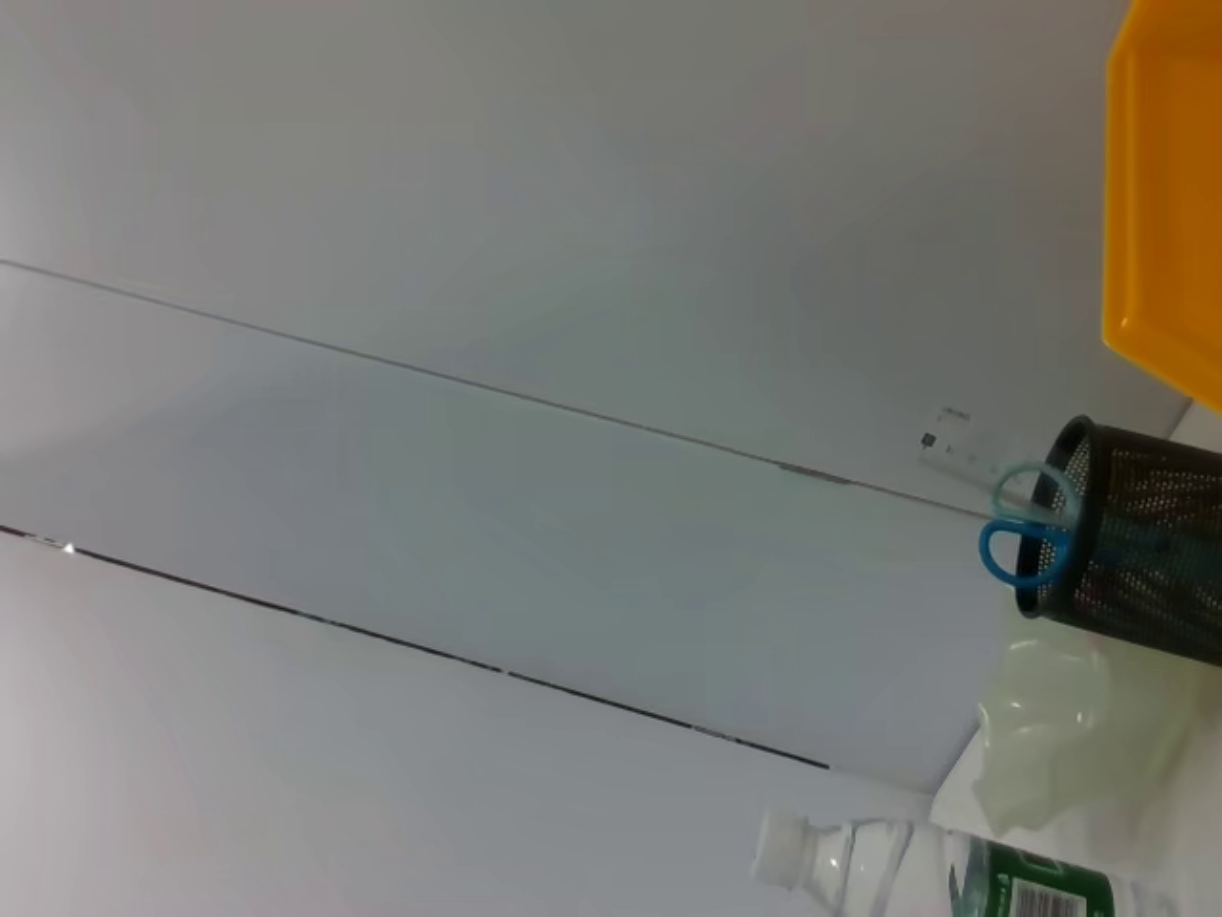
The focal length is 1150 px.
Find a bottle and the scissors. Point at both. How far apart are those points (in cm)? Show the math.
Bottle: at (917, 879), depth ≈ 50.3 cm
Scissors: at (1022, 535), depth ≈ 48.7 cm
Offset across the image ≈ 15.5 cm
Depth offset = 50.3 - 48.7 = 1.6 cm
Straight-line distance = √(offset across the image² + depth offset²) = √(15.5² + 1.6²) = 15.6 cm
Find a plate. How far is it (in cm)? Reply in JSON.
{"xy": [1041, 715], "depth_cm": 66.8}
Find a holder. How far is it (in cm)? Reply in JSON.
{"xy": [1127, 543], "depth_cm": 42.2}
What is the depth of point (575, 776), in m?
1.05
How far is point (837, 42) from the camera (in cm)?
55.2
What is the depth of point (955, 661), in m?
0.89
